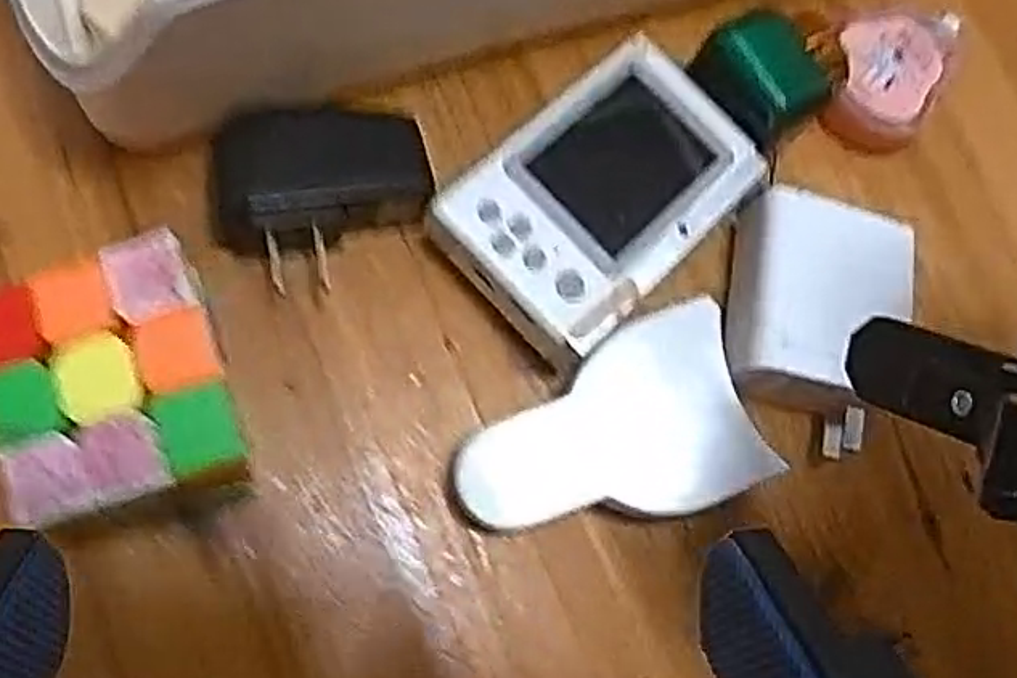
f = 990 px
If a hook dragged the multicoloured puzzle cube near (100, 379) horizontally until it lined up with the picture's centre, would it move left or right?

right

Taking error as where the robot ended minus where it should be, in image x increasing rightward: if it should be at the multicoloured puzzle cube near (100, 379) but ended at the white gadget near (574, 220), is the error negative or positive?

positive

